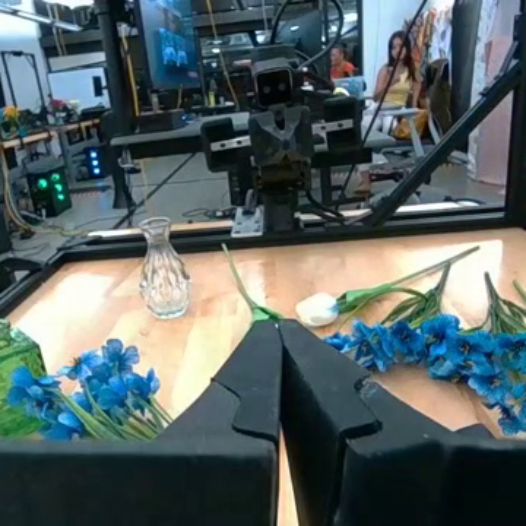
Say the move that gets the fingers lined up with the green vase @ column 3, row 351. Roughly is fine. 19 centimeters left and 13 centimeters down
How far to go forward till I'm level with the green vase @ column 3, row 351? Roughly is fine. About 22 centimeters
